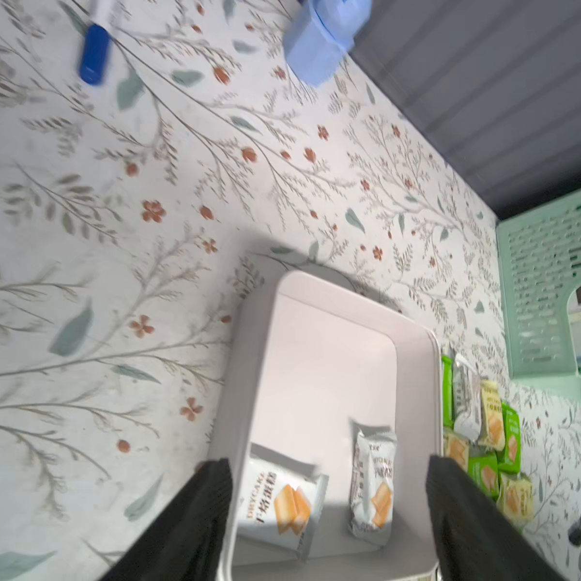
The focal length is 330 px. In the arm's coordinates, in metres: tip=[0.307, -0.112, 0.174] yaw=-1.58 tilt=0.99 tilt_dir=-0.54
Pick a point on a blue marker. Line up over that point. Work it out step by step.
Blue marker: pixel (97, 35)
Where the gripper would land: (177, 441)
Gap right in the image ≈ -0.094 m
Gap up in the image ≈ 0.251 m
Image right, in the arm's axes = (cos(yaw), sin(yaw)) = (cos(-1.58), sin(-1.58)) = (-0.009, -1.000)
Image up, in the arm's axes = (-sin(yaw), cos(yaw)) = (1.000, -0.009)
Move = gap right × image right + gap up × image up = -0.094 × (-0.009, -1.000) + 0.251 × (1.000, -0.009) = (0.252, 0.092) m
New position = tip + move = (0.307, -0.112) + (0.252, 0.092) = (0.559, -0.020) m
Length of the move = √(0.252² + 0.092²) = 0.268 m
Lined up already (within 0.02 m)? 0.268 ≥ 0.02, so no
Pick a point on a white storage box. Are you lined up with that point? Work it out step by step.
White storage box: pixel (333, 361)
Where the gripper would land: (177, 441)
Gap right in the image ≈ 0.126 m
Gap up in the image ≈ 0.058 m
Image right, in the arm's axes = (cos(yaw), sin(yaw)) = (cos(-1.58), sin(-1.58)) = (-0.009, -1.000)
Image up, in the arm's axes = (-sin(yaw), cos(yaw)) = (1.000, -0.009)
Move = gap right × image right + gap up × image up = 0.126 × (-0.009, -1.000) + 0.058 × (1.000, -0.009) = (0.057, -0.127) m
New position = tip + move = (0.307, -0.112) + (0.057, -0.127) = (0.364, -0.239) m
Length of the move = √(0.057² + (-0.127)²) = 0.139 m
Lined up (within 0.02 m)? 0.139 ≥ 0.02, so no
